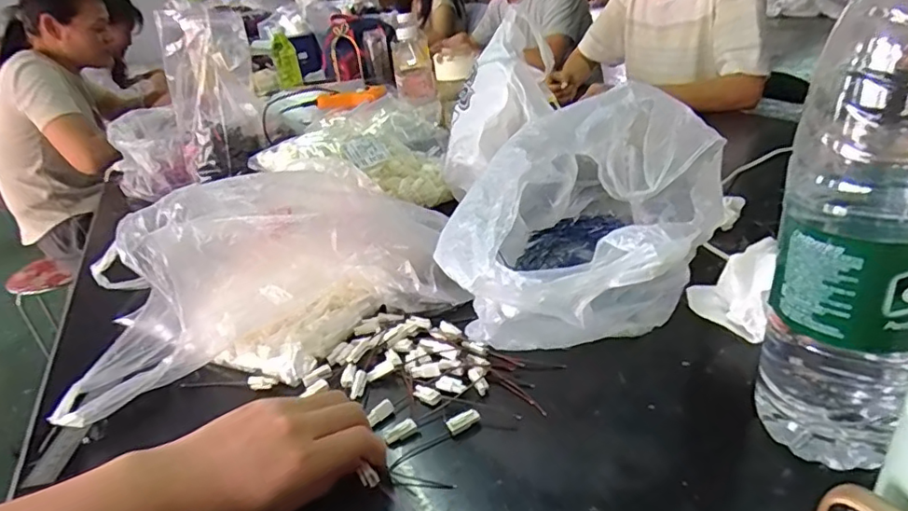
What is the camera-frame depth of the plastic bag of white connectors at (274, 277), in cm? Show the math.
Opposite edges: (48, 422), (460, 287)
Physical span across the view ≈ 43.1 cm
Span in pixels = √((460 - 48)² + (422 - 287)²) = 434 px
Focal length ≈ 560 px
Distance = focal length · physical span / span in pixels = 560 · 43.1 / 434 = 55.6 cm
